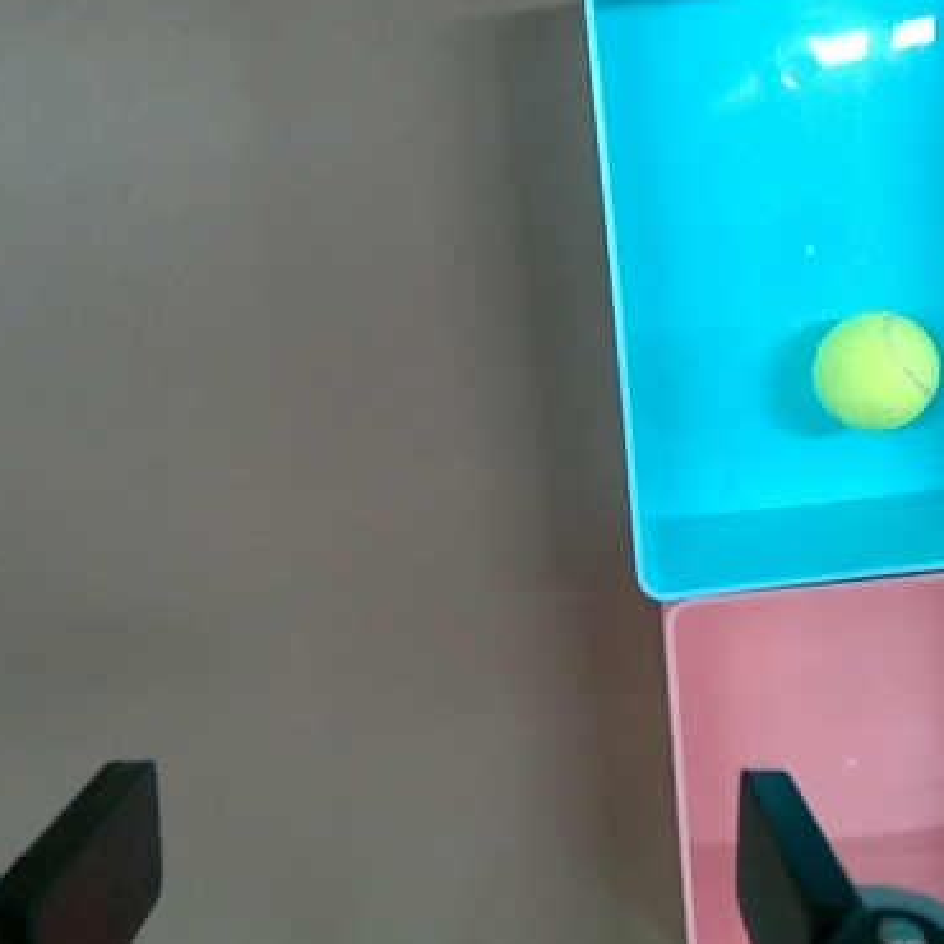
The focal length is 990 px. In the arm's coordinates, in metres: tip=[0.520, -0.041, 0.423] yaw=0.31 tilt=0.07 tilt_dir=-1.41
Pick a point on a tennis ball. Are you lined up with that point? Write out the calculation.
Tennis ball: at (876, 371)
Where the gripper would land: (503, 402)
Error right in the picture ≈ 0.197 m
Error up in the picture ≈ 0.023 m
Picture right, in the arm's axes = (cos(yaw), sin(yaw)) = (cos(0.31), sin(0.31)) = (0.952, 0.305)
Picture up, in the arm's axes = (-sin(yaw), cos(yaw)) = (-0.305, 0.952)
Move = error right × picture right + error up × picture up = 0.197 × (0.952, 0.305) + 0.023 × (-0.305, 0.952) = (0.181, 0.082) m
New position = tip + move = (0.520, -0.041) + (0.181, 0.082) = (0.701, 0.041) m
Distance to move = √(0.181² + 0.082²) = 0.199 m
Lined up (within 0.02 m)? 0.199 ≥ 0.02, so no
